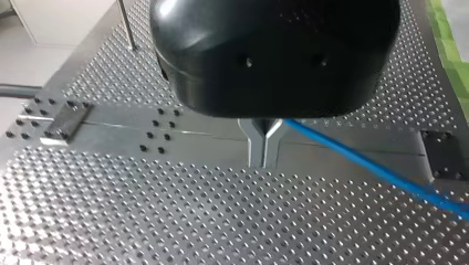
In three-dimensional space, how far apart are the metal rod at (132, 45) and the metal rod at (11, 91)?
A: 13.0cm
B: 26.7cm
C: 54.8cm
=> B
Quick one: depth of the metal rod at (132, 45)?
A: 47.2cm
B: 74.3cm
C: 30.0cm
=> B
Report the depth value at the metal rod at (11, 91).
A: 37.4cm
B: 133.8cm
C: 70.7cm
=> C
